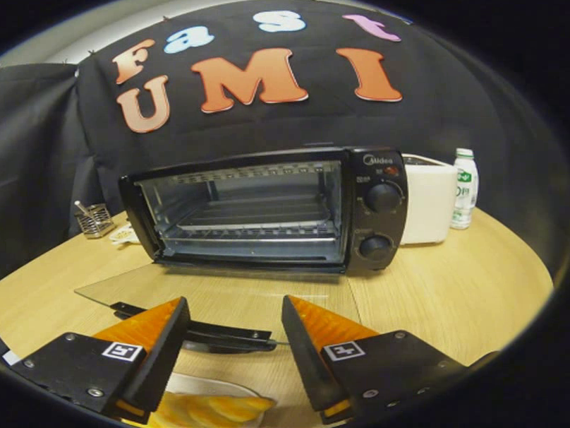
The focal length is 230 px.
distant one of pixel (207, 288), pixel (148, 355):
Pixel (207, 288)
distant one of pixel (68, 165), pixel (246, 165):
Pixel (68, 165)
distant one of pixel (106, 321), pixel (425, 237):
Pixel (425, 237)
pixel (132, 187) observed depth:
0.263 m
